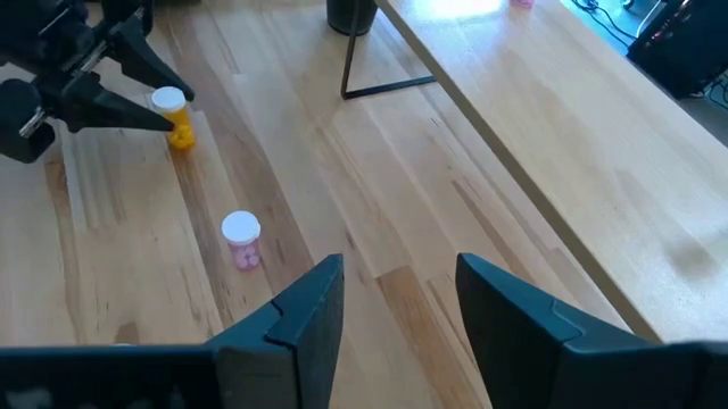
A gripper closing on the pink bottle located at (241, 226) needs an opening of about 2.1 centimetres.
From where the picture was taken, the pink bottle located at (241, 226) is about 27.5 centimetres away.
